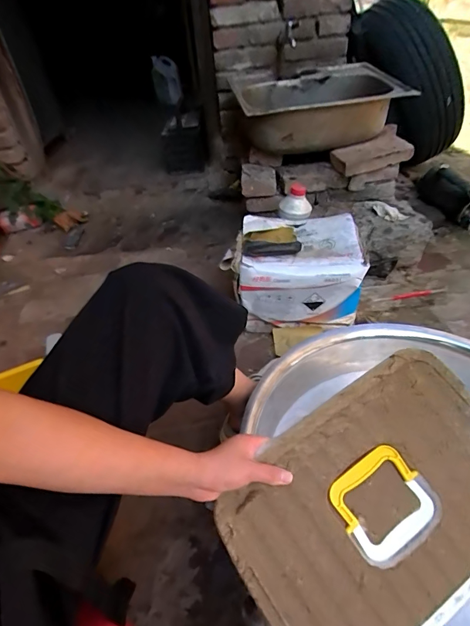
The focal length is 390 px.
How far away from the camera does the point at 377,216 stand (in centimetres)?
115.0

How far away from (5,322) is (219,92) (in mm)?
1143

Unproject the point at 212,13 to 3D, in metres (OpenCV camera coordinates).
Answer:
(-0.080, -1.068, 1.381)

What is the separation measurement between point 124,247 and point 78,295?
11.11 inches

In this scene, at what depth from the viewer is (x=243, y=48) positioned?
1.432 meters

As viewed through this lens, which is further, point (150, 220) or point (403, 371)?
point (150, 220)

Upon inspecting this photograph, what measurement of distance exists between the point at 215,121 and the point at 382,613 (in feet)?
5.500

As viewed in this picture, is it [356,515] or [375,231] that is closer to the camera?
[356,515]

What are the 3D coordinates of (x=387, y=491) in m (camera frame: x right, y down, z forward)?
(0.198, 0.231, 0.501)

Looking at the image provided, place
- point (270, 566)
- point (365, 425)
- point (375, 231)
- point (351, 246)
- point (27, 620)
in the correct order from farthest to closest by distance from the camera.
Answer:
point (375, 231), point (351, 246), point (365, 425), point (270, 566), point (27, 620)

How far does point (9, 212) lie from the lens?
1633 mm

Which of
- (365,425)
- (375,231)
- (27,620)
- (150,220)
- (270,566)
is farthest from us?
(150,220)

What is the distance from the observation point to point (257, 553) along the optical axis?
460 millimetres

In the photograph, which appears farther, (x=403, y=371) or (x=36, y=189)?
(x=36, y=189)

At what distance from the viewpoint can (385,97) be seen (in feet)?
3.618

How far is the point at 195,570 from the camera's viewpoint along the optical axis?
0.671 meters

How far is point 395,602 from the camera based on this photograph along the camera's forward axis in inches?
17.70

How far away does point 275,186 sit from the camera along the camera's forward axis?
1279mm

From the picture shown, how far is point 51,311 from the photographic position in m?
1.241

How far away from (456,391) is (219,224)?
1196mm

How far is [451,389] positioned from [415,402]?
56 mm

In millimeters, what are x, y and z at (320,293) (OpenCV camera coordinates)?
(215, -50, 977)

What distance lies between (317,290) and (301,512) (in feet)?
1.949
